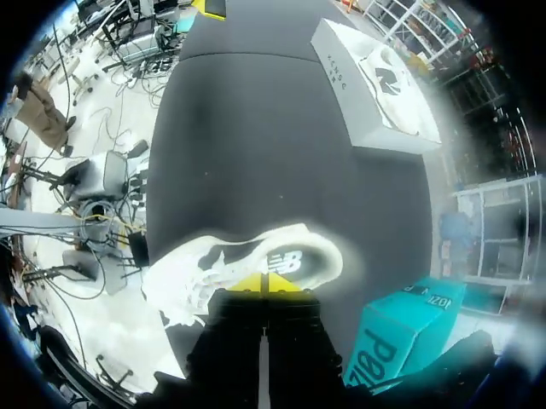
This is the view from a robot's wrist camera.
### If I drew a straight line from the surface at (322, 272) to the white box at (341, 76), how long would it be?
~39.3 centimetres.

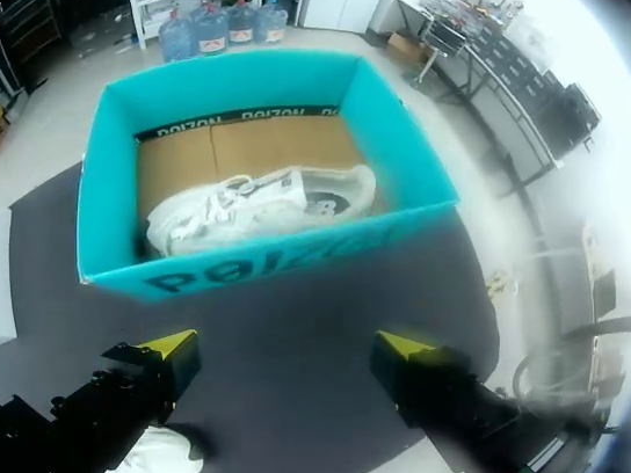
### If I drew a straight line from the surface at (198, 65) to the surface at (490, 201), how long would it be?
~224.5 centimetres.

